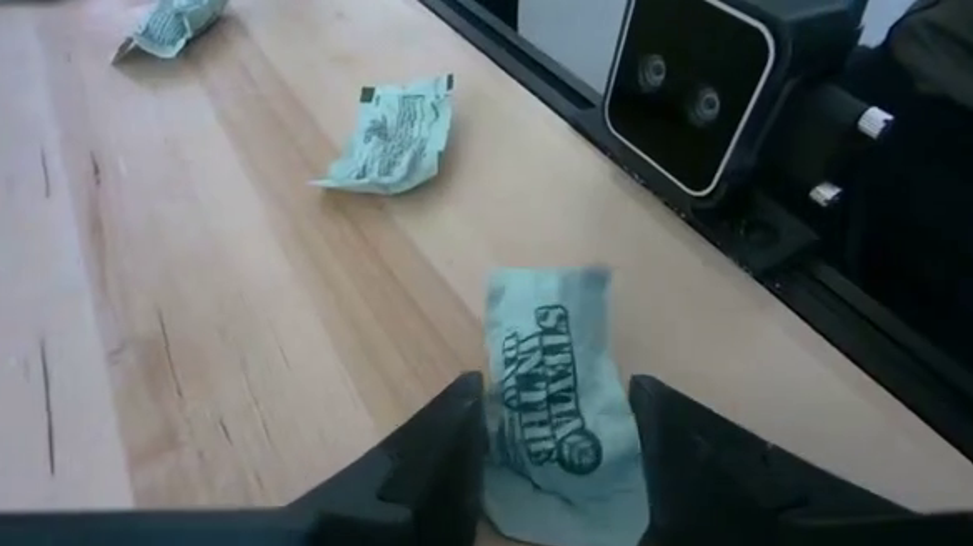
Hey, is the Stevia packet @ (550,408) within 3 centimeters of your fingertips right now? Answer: yes
